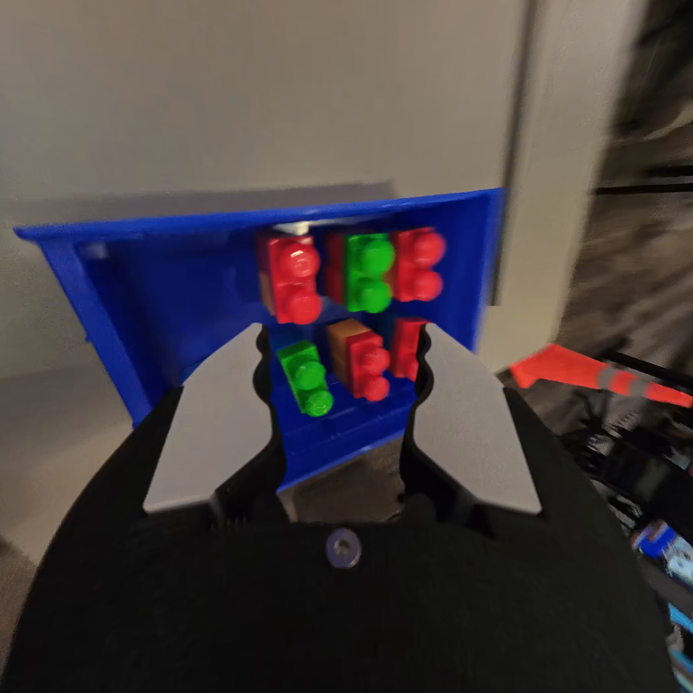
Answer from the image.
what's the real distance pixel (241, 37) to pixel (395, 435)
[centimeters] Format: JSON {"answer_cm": 33.2}
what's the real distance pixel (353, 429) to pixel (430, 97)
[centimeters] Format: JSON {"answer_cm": 32.1}
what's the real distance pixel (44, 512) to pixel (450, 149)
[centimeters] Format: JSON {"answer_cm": 52.1}
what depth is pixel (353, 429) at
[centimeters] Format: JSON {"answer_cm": 28.9}
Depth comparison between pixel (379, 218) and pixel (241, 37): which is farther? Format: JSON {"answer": "pixel (379, 218)"}
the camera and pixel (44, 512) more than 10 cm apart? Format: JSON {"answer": true}
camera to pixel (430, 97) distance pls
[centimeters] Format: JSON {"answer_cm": 26.8}
